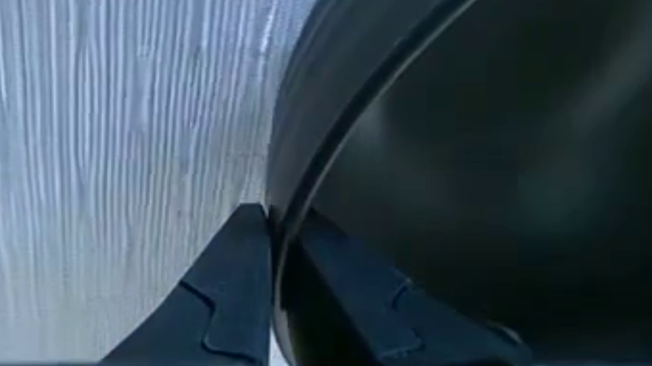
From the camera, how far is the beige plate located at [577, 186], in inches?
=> Not in the image
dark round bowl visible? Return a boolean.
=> True
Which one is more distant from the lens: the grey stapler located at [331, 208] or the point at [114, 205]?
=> No grey stapler in view
